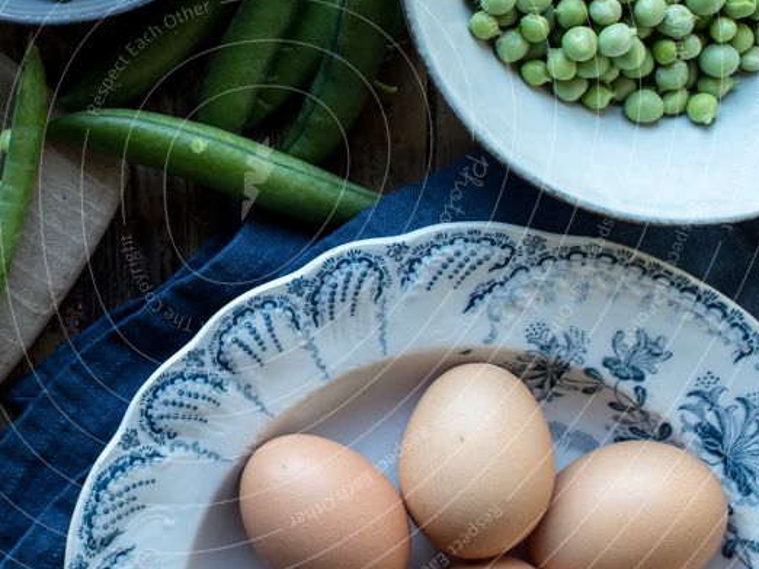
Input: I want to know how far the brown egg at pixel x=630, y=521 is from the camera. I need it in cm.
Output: About 43.7 cm
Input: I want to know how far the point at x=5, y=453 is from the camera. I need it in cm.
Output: About 48.2 cm
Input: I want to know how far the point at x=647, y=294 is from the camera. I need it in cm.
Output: About 46.4 cm
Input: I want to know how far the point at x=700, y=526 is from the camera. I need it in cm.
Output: About 43.8 cm
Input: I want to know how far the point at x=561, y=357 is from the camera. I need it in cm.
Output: About 46.7 cm
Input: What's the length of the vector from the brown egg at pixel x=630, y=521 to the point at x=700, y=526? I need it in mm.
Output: About 19 mm
